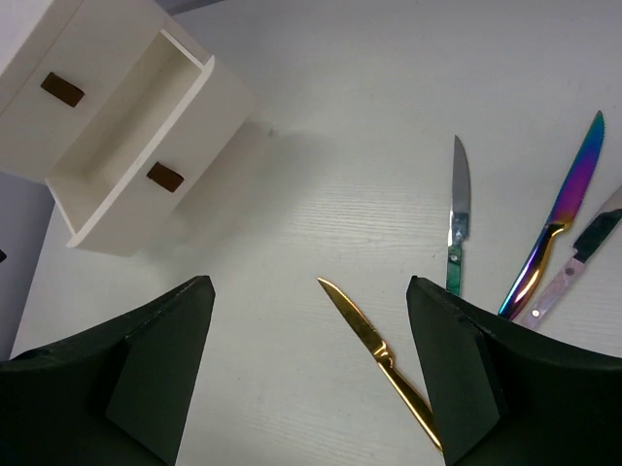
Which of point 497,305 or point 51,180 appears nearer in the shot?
point 497,305

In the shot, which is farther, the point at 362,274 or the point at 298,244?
the point at 298,244

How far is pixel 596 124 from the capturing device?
13.66 inches

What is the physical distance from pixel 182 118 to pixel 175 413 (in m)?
0.346

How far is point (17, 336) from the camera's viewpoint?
68.5 cm

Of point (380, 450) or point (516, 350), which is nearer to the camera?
point (516, 350)

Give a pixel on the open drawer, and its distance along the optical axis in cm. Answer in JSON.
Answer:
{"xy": [117, 209], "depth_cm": 41.5}

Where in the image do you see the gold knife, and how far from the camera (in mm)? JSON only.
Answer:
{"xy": [384, 354], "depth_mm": 383}

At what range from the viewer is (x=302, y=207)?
0.472 metres

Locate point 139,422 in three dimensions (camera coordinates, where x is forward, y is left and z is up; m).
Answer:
(0.088, 0.039, -0.044)

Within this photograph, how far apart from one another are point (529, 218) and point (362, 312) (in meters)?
0.185

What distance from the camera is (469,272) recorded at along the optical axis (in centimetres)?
36.6

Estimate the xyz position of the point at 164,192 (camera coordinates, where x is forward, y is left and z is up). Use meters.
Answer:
(0.440, 0.165, 0.045)

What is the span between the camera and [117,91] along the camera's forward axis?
47.8 cm

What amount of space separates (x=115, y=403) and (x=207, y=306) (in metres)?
0.066

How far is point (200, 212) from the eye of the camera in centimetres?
54.9

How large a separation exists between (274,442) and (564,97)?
461mm

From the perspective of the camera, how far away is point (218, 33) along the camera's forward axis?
2.076 ft

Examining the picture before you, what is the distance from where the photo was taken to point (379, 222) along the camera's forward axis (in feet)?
1.381
